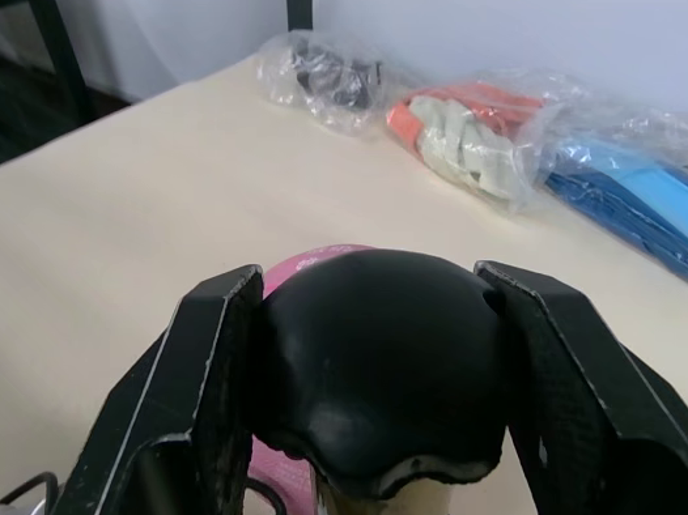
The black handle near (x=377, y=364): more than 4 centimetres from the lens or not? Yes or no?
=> Yes
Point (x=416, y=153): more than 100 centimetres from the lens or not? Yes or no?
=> No
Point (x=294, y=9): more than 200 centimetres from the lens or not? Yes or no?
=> No
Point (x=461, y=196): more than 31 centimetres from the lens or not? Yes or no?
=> Yes
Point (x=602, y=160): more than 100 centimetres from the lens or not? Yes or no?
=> No
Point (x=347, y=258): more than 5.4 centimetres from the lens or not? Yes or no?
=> Yes
